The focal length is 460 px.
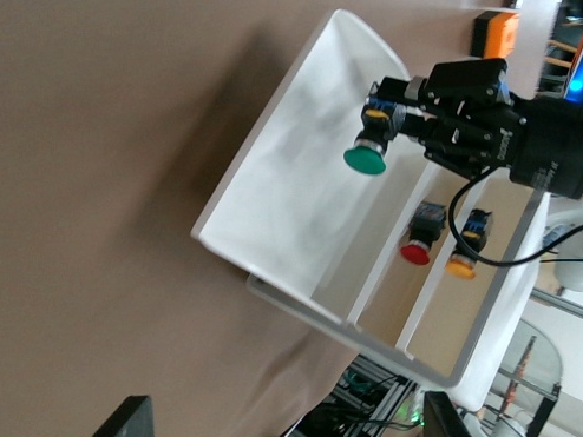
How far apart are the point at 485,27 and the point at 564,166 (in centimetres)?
66.4

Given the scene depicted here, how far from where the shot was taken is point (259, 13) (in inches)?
18.61

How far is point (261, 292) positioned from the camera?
23.08 inches

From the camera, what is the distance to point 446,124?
1.286 ft

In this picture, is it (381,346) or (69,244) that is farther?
(381,346)

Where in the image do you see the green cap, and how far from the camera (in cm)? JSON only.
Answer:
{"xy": [365, 156], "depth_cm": 42.5}

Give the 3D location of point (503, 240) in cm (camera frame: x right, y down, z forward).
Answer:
(23.8, 2.5, 49.8)

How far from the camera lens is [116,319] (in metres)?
0.459

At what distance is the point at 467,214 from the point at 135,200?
1.165 ft

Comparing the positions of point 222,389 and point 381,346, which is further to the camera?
point 222,389

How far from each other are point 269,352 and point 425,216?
1.087ft

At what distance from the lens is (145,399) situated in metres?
0.145

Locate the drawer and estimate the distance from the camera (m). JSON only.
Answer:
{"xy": [281, 179], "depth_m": 0.478}

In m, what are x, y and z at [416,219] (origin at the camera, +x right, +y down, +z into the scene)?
(0.157, 0.002, 0.567)

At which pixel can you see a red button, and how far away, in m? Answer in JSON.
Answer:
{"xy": [417, 253], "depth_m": 0.546}

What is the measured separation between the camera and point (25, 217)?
360 millimetres

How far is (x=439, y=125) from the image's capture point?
15.79 inches

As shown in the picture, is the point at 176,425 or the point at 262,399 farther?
the point at 262,399

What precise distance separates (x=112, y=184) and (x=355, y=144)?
220 millimetres

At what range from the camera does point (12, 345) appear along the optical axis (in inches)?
15.18
